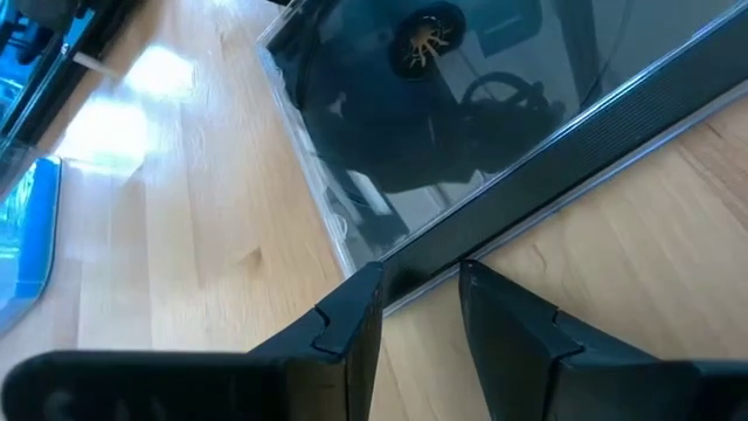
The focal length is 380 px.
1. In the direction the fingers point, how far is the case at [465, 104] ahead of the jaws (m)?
~0.030 m
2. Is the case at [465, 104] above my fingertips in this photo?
yes
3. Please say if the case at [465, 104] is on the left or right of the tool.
right
